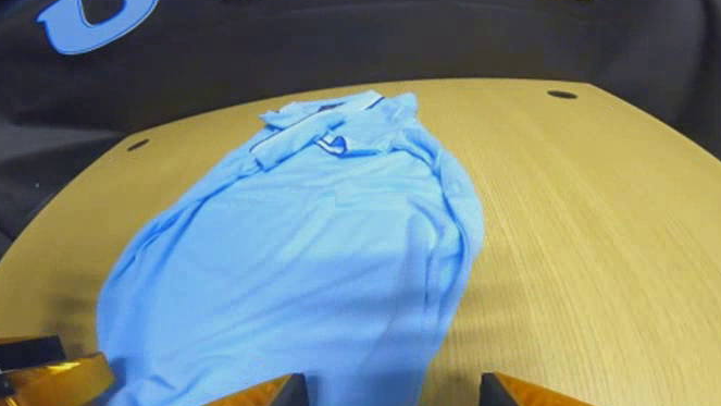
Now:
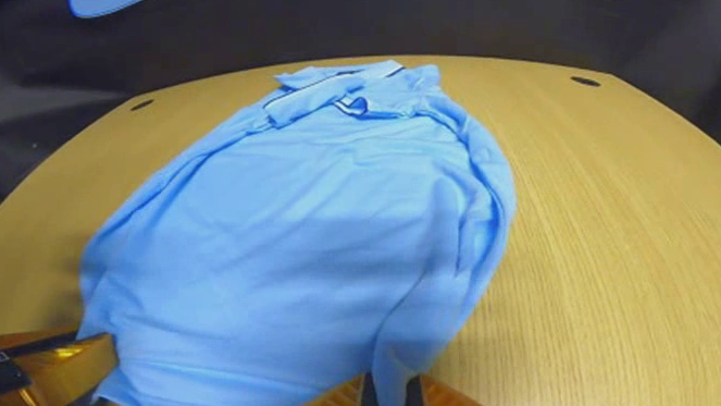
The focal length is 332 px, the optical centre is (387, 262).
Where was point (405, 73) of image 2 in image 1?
[383, 104]
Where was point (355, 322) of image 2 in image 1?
[343, 354]
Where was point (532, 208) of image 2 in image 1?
[501, 235]
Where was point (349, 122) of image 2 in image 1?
[331, 161]
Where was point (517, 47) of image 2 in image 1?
[493, 64]
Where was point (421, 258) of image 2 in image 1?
[396, 293]
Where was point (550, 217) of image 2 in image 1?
[519, 243]
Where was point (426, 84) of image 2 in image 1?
[403, 115]
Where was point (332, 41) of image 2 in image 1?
[312, 74]
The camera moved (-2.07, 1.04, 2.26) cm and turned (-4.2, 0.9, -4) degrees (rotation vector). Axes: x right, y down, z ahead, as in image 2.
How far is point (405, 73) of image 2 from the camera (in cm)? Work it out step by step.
Same point in image 1: (383, 104)
Lens distortion: too large to triangulate
Estimated depth ≈ 42.5 cm
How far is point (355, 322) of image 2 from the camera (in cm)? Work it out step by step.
Same point in image 1: (343, 354)
Lens distortion: too large to triangulate
Estimated depth ≈ 17.6 cm
